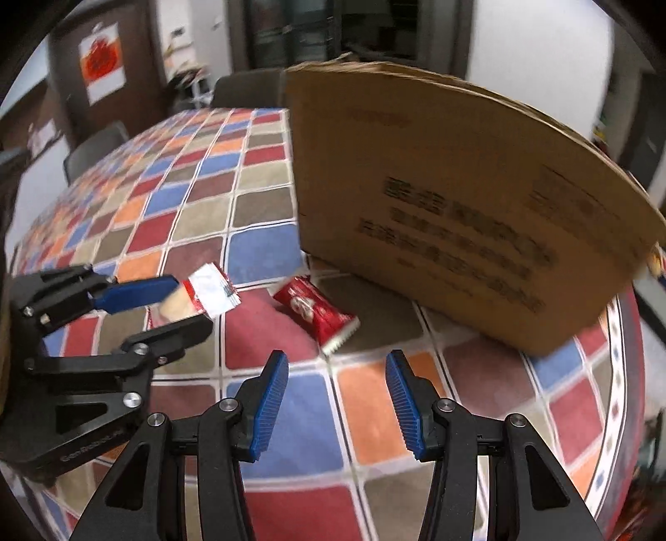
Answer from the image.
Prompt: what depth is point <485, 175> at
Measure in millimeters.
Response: 94 millimeters.

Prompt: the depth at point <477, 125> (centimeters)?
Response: 8.0 centimeters.

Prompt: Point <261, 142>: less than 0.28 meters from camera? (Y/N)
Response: N.

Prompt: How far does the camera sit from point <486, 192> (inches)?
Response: 3.9 inches.

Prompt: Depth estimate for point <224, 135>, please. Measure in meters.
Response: 0.438 meters.

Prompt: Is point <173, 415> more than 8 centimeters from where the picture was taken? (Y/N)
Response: Y.

